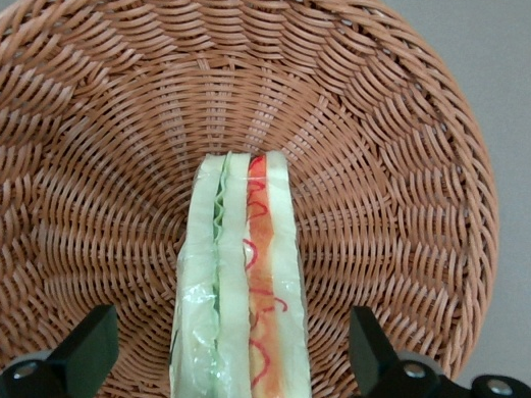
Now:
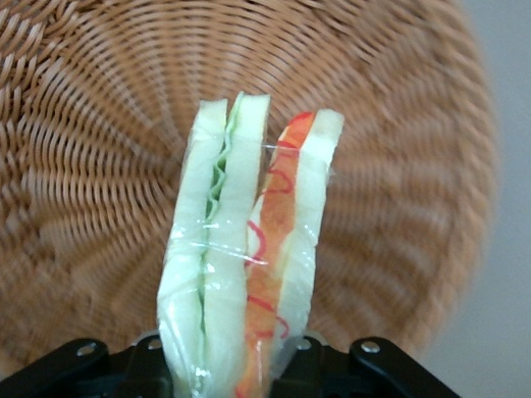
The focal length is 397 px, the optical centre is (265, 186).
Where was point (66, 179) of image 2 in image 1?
[80, 236]
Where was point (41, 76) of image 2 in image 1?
[64, 133]
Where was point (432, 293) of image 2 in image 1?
hidden
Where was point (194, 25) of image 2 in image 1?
[221, 99]
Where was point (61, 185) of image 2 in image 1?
[74, 241]
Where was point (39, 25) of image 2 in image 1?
[69, 87]
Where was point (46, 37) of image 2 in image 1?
[74, 97]
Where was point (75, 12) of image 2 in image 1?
[106, 77]
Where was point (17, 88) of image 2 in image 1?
[39, 144]
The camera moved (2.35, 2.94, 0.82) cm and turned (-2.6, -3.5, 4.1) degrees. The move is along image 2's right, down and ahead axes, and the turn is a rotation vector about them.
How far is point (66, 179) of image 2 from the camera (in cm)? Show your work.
Same point in image 1: (80, 236)
Lens distortion: small
Without the rotation = (80, 236) rotated by (2.6, 3.5, -4.1) degrees = (113, 229)
Disparity in y = 229 - 179 = 50 px
Pixels from centre = 229 - 186 = 43 px
Depth = (focal length * move down - pixels from centre * move ahead) / disparity = (397 * 2.94 - 43 * 0.82) / 50 = (1167.18 - 35.26) / 50 = 1131.92 / 50 = 22.6 cm
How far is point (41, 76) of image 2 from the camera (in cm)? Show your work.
Same point in image 1: (64, 133)
Lens distortion: small
Without the rotation = (64, 133) rotated by (2.6, 3.5, -4.1) degrees = (89, 130)
Disparity in y = 130 - 76 = 54 px
Pixels from centre = 130 - 186 = -56 px
Depth = (focal length * move down - pixels from centre * move ahead) / disparity = (397 * 2.94 - (-56) * 0.82) / 54 = (1167.18 - (-45.92)) / 54 = 1213.1 / 54 = 22.5 cm
